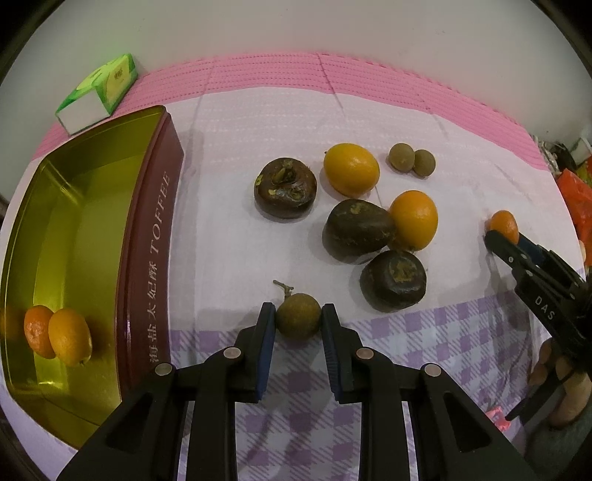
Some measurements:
Measured from the camera, point (182, 331) is 118 mm away.
From the viewpoint, point (278, 362) is farther than point (125, 226) by approximately 29 mm.
Comparing point (207, 200) and point (212, 360), the more distant object is point (207, 200).
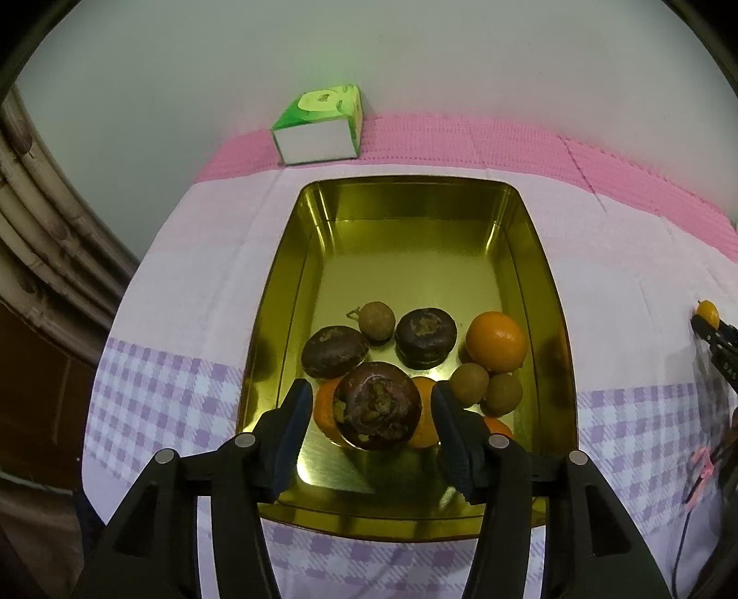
Measured from the camera, point (202, 482) is 60 mm away.
From the viewpoint, point (169, 113) is farther than point (284, 395) by approximately 148 mm.
Comparing point (586, 225) and point (394, 543), the more distant object is point (586, 225).
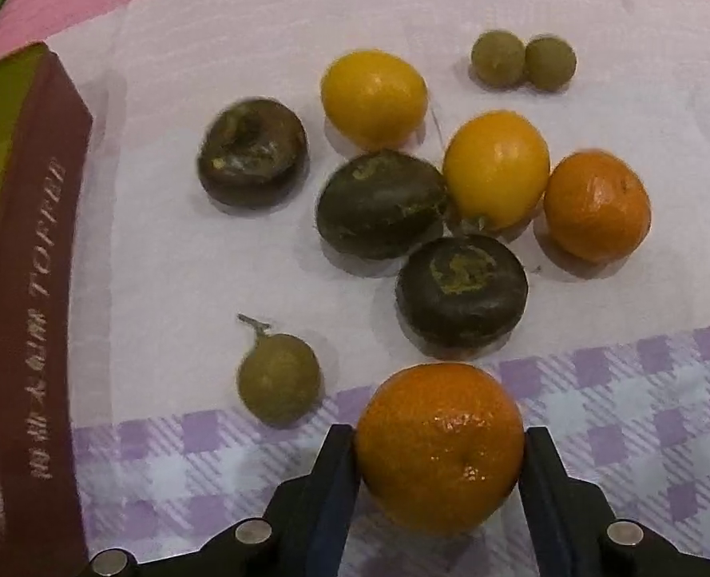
Measured from the camera, point (364, 461) is 109 mm away.
From the viewpoint, point (683, 423) is farther than point (603, 526) by approximately 63 mm.
Comparing point (315, 264) and point (512, 268), the more distant object is point (315, 264).
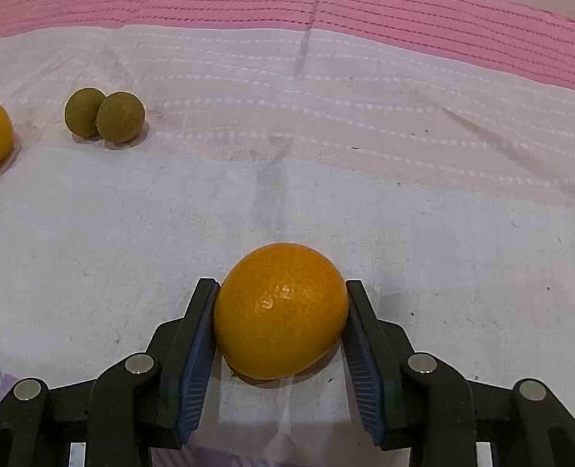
Measured from the camera, point (35, 27) is 257 mm away.
Comparing point (167, 461) and point (295, 189), the more distant object is point (295, 189).
